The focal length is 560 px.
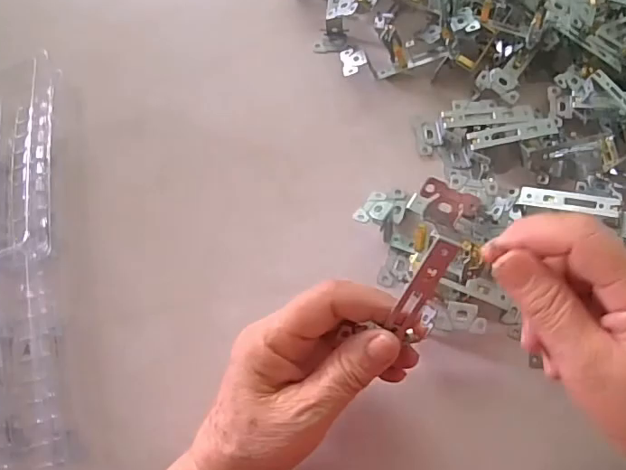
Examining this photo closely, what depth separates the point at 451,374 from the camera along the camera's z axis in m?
0.346

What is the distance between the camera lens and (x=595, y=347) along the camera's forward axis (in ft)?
0.712

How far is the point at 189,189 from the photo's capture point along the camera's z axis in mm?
414

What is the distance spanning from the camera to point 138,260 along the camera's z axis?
399 mm

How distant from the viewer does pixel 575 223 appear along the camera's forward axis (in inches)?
8.94

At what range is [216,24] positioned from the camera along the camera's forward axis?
0.464 m
